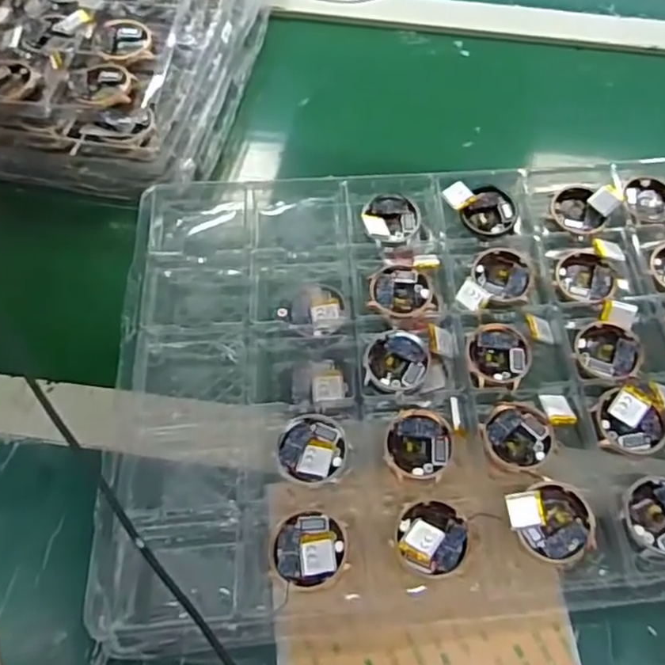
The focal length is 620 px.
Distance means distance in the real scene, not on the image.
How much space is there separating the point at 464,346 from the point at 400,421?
0.229 feet

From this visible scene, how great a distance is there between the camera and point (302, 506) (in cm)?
39.6

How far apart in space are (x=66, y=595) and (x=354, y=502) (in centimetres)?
17.6

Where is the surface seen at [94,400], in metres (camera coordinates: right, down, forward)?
(-0.158, 0.045, 0.435)

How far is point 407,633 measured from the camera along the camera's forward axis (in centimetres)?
36.8

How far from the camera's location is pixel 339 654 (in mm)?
366

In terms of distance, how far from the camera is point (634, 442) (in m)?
0.38

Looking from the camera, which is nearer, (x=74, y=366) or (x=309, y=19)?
(x=74, y=366)

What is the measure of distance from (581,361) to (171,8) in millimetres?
432

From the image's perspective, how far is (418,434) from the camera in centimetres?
39.2

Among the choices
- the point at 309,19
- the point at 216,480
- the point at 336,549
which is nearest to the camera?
the point at 336,549

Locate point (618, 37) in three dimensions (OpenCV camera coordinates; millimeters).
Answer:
(284, -293, 576)

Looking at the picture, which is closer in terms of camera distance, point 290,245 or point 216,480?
point 216,480

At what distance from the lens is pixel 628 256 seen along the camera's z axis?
17.54 inches

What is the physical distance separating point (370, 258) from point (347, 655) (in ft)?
0.87

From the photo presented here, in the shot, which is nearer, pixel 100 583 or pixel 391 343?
pixel 100 583

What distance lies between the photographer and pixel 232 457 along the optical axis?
0.41 metres

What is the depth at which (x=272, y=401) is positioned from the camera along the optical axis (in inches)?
16.49

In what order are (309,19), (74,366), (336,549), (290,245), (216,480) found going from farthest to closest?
1. (309,19)
2. (74,366)
3. (290,245)
4. (216,480)
5. (336,549)

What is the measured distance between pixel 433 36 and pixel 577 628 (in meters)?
0.51

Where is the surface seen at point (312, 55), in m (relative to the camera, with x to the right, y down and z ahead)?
(-0.020, -0.284, 0.622)

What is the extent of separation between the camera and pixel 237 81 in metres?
0.55

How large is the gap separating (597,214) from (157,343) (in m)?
0.34
